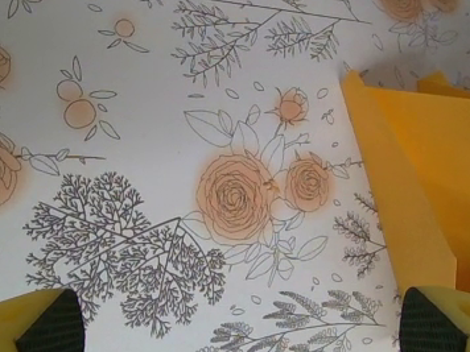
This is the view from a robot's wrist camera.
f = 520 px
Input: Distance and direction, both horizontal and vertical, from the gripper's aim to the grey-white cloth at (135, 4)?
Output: Left: 4.4 centimetres, then up: 2.1 centimetres.
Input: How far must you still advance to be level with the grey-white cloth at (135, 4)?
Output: 15.5 centimetres.
